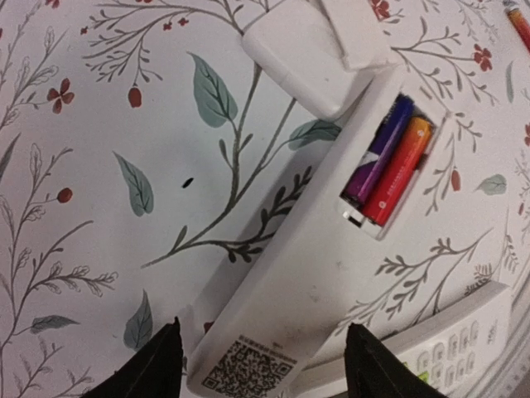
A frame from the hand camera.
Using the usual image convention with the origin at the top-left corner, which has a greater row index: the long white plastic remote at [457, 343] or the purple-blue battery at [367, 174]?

the long white plastic remote

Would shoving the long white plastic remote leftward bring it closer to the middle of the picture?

yes

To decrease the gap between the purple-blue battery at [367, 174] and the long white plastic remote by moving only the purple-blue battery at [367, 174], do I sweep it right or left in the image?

right

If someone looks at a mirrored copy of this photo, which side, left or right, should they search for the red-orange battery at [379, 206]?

left

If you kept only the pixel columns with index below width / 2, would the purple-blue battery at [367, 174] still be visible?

no

